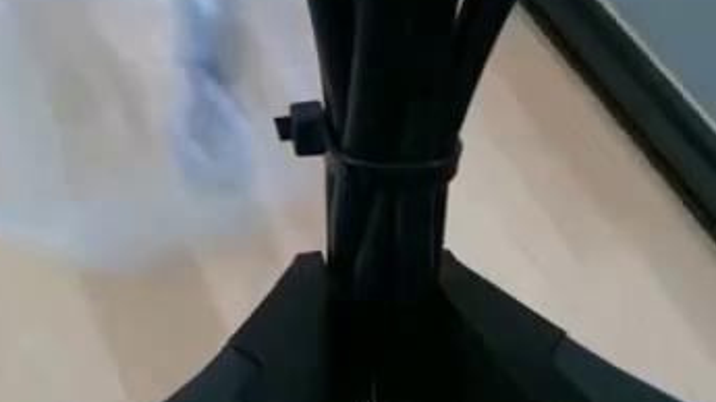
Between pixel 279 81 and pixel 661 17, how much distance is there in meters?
1.293

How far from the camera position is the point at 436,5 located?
7.5cm

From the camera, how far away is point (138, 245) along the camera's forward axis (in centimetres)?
28.4

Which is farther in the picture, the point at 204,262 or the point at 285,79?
the point at 285,79

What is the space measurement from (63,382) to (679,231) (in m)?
0.254

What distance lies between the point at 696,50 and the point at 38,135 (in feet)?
4.416

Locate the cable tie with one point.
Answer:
(306, 129)

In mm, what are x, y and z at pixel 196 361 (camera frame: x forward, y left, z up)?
(265, 65, -64)

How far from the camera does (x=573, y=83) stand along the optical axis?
30.2 centimetres

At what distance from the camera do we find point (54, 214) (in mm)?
291

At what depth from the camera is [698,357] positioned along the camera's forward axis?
25.8cm

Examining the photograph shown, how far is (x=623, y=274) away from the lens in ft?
0.887

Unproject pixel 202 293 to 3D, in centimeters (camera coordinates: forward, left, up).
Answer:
(27.5, 6.5, -3.8)

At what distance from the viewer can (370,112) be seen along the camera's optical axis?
0.081m

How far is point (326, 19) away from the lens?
0.085 metres

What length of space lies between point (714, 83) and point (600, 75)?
1187mm

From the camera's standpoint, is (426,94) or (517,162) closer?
(426,94)

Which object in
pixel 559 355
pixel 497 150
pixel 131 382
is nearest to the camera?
pixel 559 355
